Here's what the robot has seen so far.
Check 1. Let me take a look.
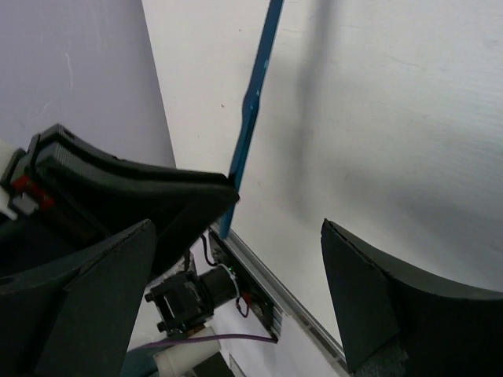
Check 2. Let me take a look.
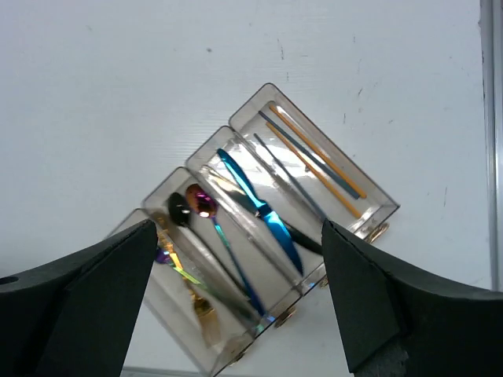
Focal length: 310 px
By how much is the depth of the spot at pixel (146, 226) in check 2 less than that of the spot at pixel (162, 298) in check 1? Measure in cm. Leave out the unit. 31.9
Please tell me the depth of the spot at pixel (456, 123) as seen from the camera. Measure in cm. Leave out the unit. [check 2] 42.0
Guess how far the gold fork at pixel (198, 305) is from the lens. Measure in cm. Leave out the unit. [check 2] 44.6
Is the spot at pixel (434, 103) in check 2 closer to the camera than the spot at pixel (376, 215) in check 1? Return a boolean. false
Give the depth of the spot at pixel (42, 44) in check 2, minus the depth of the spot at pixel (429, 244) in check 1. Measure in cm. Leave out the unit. 30.5
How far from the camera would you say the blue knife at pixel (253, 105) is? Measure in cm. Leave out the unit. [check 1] 20.5
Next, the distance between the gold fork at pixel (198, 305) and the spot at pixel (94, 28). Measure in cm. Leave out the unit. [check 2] 46.7
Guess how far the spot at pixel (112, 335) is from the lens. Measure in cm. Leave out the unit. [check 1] 10.2
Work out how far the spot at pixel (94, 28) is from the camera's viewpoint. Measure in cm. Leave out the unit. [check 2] 49.2
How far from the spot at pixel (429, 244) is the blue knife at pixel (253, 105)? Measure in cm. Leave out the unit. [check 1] 14.5
